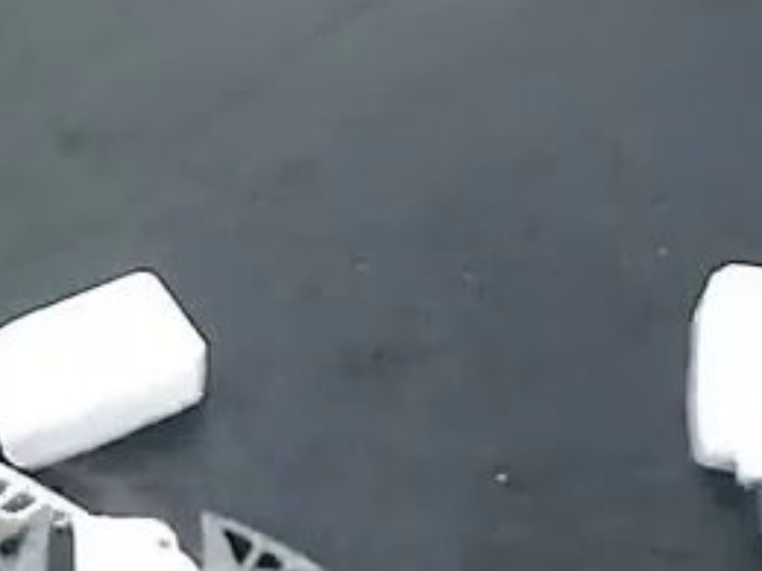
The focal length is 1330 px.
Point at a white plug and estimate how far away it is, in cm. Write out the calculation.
Pixel: (83, 373)
Endpoints: (47, 308), (106, 442)
Apparent size = sqrt((106 - 47)**2 + (442 - 308)**2) = 146 px
Actual size ~ 3.3 cm
Depth = focal length * actual size / apparent size = 1330 * 3.3 / 146 = 30.1 cm
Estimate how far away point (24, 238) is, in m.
0.334
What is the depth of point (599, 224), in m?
0.335
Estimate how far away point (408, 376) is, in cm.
30.6
